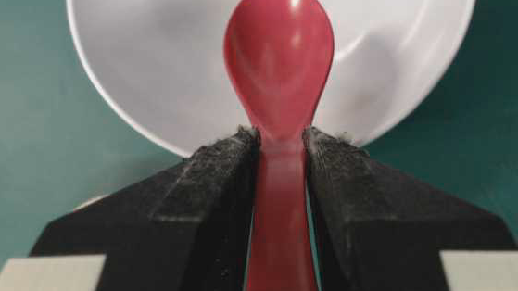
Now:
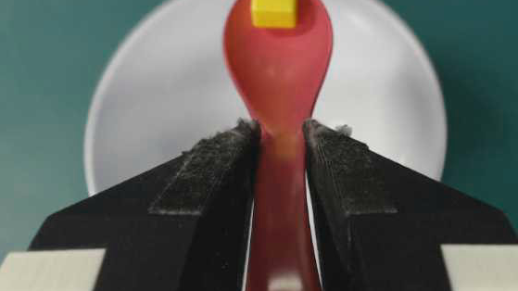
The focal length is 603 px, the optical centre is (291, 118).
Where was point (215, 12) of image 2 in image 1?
out of view
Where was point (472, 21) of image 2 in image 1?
out of view
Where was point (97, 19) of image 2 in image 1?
out of view
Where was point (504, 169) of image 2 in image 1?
out of view
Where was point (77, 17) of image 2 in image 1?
out of view
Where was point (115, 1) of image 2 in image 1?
out of view
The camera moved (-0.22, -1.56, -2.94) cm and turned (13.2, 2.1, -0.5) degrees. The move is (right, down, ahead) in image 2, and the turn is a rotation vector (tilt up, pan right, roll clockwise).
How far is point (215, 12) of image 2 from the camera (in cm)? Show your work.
Match in image 1: out of view, so can't triangulate
Estimated depth ≈ 29.2 cm
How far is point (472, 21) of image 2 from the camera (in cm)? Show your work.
Match in image 1: out of view, so can't triangulate
Estimated depth ≈ 33.7 cm
